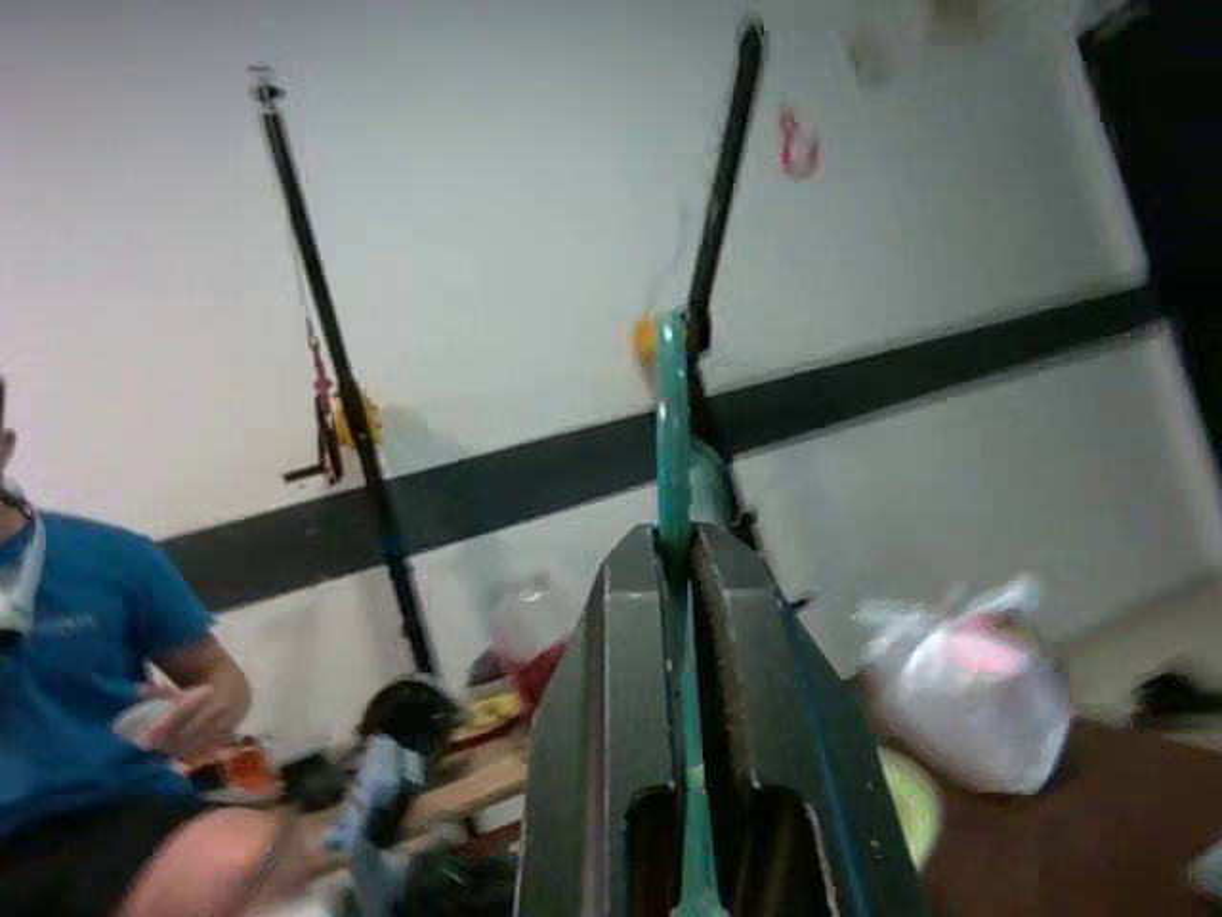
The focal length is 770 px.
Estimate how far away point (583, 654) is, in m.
0.081
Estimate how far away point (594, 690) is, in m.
0.074
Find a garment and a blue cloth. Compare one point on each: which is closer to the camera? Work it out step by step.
Garment: at (73, 864), depth ≈ 94.7 cm
Blue cloth: at (117, 606), depth ≈ 109.7 cm
Comparison: 94.7 < 109.7
Closer: garment
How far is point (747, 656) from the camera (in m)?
0.079
